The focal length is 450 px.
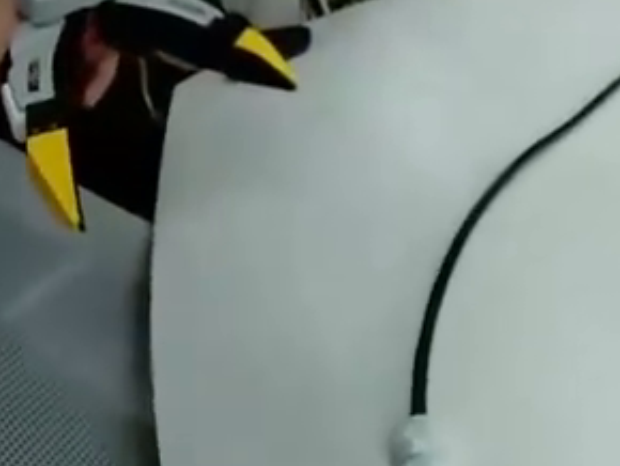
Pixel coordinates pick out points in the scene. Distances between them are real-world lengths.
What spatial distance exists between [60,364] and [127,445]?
2.45 inches

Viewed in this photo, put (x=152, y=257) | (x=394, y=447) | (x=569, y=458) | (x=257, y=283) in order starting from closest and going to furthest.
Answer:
(x=569, y=458) → (x=394, y=447) → (x=257, y=283) → (x=152, y=257)

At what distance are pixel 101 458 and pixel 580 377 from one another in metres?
0.25

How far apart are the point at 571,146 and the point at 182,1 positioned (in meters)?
0.25

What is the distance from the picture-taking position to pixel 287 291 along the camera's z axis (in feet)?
0.79

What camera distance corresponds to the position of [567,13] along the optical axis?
36.2 cm

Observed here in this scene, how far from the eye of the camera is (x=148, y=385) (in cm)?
25.7

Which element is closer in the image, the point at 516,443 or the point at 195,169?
the point at 516,443

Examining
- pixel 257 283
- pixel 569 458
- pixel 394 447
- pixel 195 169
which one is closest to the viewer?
pixel 569 458

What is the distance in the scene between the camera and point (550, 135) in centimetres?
24.4

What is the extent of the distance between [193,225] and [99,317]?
0.09 metres

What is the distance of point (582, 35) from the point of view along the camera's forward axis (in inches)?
12.88

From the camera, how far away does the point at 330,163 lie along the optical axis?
0.30m

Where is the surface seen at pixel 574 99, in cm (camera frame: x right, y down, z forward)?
(17.6, -10.0, 26.8)

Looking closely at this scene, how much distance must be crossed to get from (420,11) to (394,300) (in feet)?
1.22

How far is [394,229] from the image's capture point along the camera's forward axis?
24.3 centimetres

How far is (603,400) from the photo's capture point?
0.14 metres

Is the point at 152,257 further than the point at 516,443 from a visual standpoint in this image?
Yes

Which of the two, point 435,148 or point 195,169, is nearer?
point 435,148

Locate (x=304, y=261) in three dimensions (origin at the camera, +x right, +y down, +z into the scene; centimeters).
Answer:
(-0.3, 1.6, 25.1)

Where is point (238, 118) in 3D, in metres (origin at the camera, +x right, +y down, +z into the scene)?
(-0.068, -0.104, 0.404)

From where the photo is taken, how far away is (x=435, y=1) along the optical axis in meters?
0.46

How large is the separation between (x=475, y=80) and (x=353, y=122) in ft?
0.33
